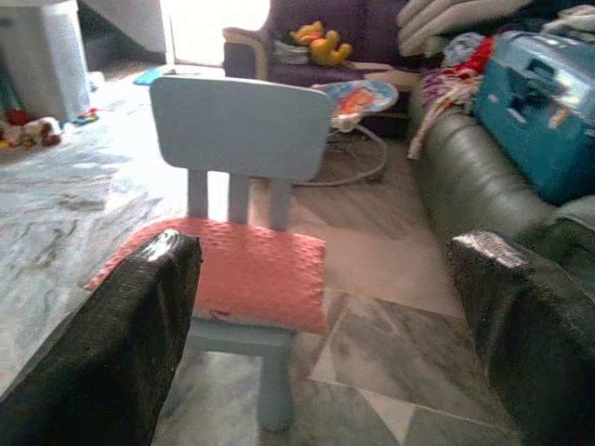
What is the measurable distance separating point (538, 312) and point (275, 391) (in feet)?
2.555

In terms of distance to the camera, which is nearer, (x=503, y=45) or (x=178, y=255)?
(x=178, y=255)

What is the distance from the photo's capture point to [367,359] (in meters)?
0.986

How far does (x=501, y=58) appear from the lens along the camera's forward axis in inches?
44.37

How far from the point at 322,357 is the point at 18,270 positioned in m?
0.930

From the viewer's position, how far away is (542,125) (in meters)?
0.897

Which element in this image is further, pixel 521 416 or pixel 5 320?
pixel 5 320

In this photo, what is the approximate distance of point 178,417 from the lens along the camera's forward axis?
0.829 meters

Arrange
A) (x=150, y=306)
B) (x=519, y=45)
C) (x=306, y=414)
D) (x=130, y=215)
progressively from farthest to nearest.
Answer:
(x=130, y=215) → (x=519, y=45) → (x=306, y=414) → (x=150, y=306)

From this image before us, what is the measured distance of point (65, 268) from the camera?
1143 millimetres

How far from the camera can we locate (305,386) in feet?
2.992

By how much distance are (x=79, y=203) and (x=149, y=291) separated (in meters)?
1.565

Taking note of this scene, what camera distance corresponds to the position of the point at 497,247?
0.086m

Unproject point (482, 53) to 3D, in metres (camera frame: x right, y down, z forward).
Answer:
(0.675, -0.615, 1.407)

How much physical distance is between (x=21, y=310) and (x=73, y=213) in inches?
17.56

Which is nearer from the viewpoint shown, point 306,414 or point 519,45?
point 306,414

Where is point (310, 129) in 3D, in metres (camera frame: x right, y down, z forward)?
(0.020, -0.175, 0.746)

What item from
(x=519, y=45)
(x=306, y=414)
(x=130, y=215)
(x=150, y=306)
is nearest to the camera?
(x=150, y=306)

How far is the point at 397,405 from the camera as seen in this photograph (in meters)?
0.895

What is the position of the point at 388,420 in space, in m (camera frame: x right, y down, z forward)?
(0.200, 0.464, 0.867)

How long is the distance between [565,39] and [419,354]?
0.913 meters

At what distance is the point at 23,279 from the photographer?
109.3 cm

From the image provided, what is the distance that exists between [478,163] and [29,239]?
4.639 feet
